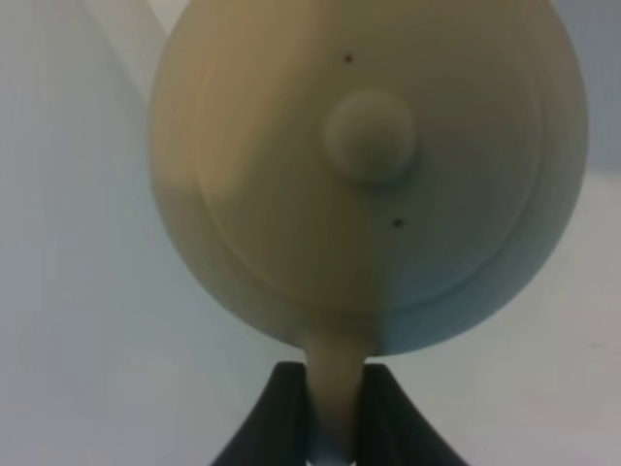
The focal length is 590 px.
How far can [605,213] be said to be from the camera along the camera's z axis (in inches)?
7.91

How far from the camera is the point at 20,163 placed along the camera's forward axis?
23.3 cm

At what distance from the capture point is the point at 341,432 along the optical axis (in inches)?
4.14

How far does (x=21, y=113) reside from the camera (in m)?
0.23

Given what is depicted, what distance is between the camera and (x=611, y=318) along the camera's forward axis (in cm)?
21.9

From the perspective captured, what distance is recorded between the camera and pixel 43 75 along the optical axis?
0.722ft

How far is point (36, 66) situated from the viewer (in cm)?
21.9

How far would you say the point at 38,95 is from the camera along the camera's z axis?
0.22m
